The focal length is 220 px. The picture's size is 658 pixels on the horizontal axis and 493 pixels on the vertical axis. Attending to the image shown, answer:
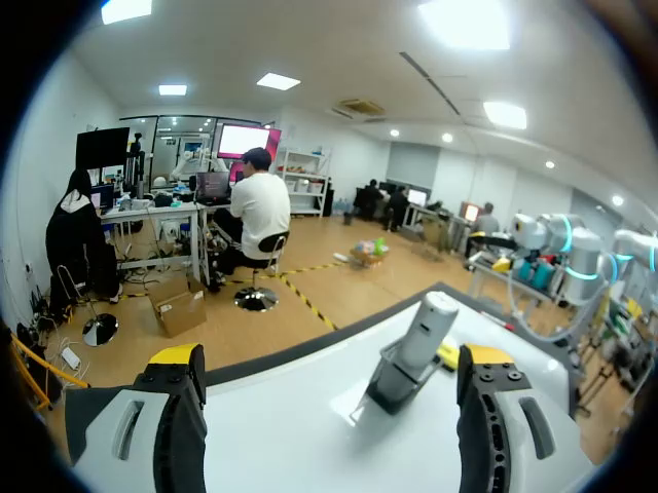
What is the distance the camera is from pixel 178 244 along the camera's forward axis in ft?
7.223

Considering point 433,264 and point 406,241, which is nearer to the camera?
point 433,264

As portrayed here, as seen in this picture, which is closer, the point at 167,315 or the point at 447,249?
the point at 167,315

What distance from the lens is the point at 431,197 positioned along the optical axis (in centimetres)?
484.5

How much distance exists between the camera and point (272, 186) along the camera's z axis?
137.7 cm

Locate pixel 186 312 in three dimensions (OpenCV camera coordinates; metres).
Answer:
(-0.971, 0.385, 1.159)

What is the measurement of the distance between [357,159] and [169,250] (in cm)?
479.7

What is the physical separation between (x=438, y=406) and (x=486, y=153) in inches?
204.54

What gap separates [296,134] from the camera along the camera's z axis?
430.5cm

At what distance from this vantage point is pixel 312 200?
504.7cm

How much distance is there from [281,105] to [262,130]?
119.27 inches

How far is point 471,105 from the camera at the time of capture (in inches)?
82.50

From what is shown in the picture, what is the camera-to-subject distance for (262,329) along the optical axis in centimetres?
143.9

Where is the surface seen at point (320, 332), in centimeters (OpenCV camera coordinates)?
(-10.2, 57.3, 152.8)

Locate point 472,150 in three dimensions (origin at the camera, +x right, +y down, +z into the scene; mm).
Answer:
(3137, -2364, 3806)

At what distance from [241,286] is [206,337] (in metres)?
0.736

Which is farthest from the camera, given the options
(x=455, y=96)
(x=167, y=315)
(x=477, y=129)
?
(x=477, y=129)

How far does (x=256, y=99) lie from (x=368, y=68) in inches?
109.18

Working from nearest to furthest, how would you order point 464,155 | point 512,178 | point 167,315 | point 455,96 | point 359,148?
1. point 167,315
2. point 455,96
3. point 512,178
4. point 464,155
5. point 359,148

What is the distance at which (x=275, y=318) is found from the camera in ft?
5.174

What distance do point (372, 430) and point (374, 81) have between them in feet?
11.431

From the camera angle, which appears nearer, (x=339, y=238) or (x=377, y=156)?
(x=339, y=238)

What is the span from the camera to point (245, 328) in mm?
1400
